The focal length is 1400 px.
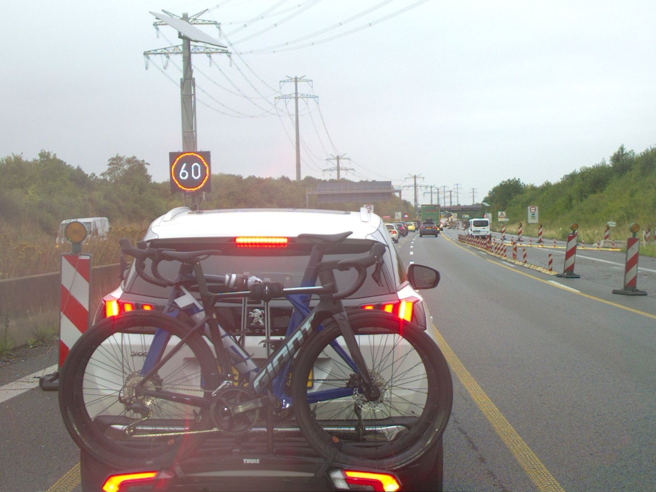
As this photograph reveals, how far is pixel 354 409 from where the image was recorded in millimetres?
6439

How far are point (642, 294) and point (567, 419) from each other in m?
19.0

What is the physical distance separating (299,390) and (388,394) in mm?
445

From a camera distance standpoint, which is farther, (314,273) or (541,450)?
(541,450)

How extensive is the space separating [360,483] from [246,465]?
0.48 m

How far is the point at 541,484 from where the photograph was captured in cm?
808

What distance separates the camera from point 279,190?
5.84 meters

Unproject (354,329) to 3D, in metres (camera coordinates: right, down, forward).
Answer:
(0.11, 0.35, 5.93)

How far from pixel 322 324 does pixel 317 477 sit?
63cm

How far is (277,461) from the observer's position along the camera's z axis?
5.78m

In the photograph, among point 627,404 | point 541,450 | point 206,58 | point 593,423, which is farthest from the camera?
point 206,58

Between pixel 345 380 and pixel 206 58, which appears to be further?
pixel 206 58

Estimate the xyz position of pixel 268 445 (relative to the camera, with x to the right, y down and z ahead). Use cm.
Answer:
(-24, 82, 582)

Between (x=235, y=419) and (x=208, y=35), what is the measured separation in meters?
33.2

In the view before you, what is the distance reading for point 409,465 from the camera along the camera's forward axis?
20.0 feet

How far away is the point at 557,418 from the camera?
10.8 metres

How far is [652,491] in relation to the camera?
7.94m

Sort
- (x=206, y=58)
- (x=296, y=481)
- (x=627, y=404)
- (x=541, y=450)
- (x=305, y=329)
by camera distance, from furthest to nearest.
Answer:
(x=206, y=58), (x=627, y=404), (x=541, y=450), (x=305, y=329), (x=296, y=481)

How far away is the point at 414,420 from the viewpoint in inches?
257

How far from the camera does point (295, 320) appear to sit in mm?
6364

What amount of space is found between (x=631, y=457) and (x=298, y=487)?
4010 mm

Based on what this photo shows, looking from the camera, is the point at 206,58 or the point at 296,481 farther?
the point at 206,58

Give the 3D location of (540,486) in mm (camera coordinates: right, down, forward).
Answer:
(1218, 1370, 8039)
